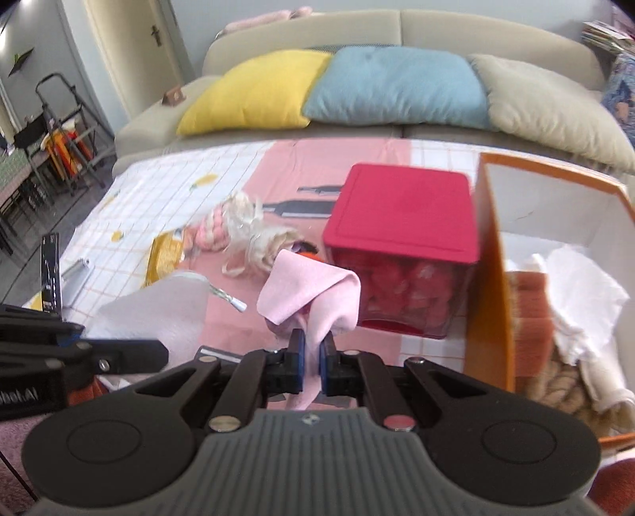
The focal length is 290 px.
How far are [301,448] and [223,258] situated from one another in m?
0.379

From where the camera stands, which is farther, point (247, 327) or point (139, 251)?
point (139, 251)

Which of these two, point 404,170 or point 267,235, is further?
point 267,235

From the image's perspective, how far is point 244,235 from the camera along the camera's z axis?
0.352 m

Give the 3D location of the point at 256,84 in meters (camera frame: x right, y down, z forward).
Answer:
(-0.144, -0.471, 0.652)

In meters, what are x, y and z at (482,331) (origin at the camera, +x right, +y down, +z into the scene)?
(0.137, 0.051, 0.209)

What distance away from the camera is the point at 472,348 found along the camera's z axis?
0.760ft

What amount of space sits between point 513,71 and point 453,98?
10.05 inches

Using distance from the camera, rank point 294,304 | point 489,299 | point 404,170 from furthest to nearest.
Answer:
point 404,170
point 489,299
point 294,304

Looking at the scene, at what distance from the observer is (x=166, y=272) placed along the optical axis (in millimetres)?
355

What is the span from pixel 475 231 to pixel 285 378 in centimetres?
18.3

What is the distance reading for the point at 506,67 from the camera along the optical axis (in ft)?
1.681

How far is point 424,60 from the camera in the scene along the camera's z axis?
562mm

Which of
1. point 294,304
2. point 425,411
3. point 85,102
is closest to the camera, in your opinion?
point 425,411

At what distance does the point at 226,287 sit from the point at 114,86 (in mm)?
2566

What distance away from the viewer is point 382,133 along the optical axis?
0.599 m

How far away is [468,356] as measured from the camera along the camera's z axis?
0.239 metres

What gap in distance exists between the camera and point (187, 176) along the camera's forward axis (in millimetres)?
602

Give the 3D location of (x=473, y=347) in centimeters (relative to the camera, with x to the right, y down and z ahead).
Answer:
(14.0, 6.9, 22.5)

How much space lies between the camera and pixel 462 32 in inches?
31.25

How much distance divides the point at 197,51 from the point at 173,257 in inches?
65.08

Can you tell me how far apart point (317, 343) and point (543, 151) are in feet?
2.166

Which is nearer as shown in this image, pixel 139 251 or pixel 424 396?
pixel 424 396
